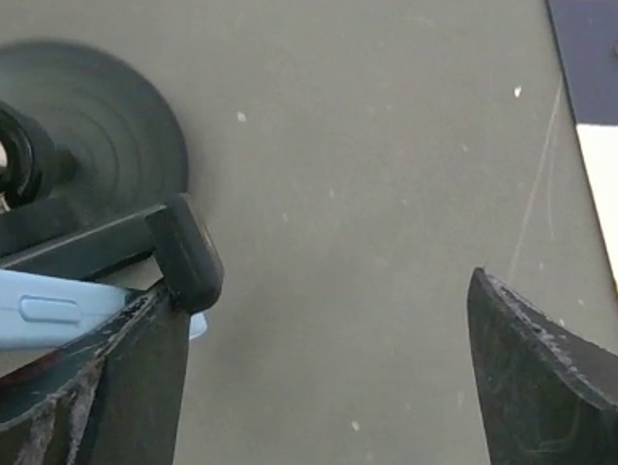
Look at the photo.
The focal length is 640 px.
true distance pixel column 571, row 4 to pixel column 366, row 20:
14.1 centimetres.
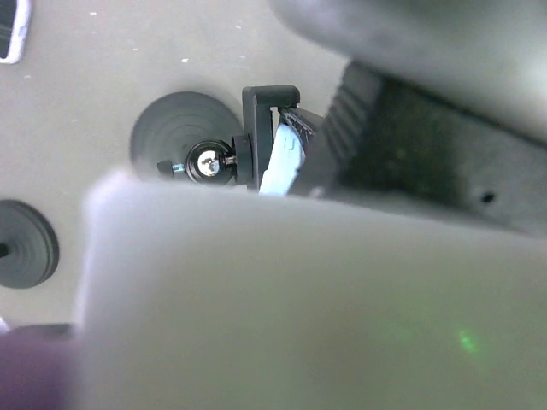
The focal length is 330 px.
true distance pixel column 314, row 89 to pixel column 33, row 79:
30.3 centimetres.
